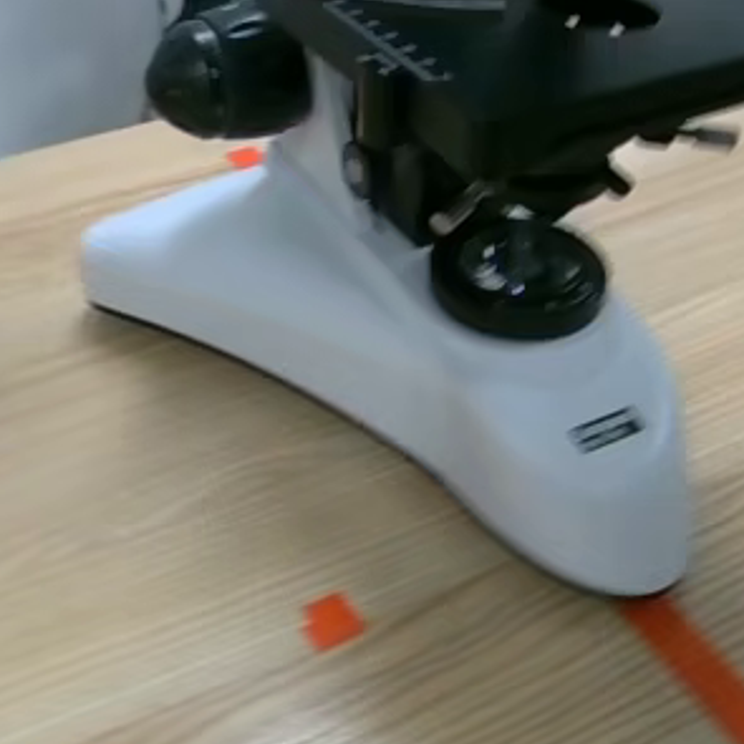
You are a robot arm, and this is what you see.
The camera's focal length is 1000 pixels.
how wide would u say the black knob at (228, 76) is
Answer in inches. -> 2.4 in
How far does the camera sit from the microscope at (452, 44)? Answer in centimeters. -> 26.5 cm
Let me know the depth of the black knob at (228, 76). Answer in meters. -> 0.376 m
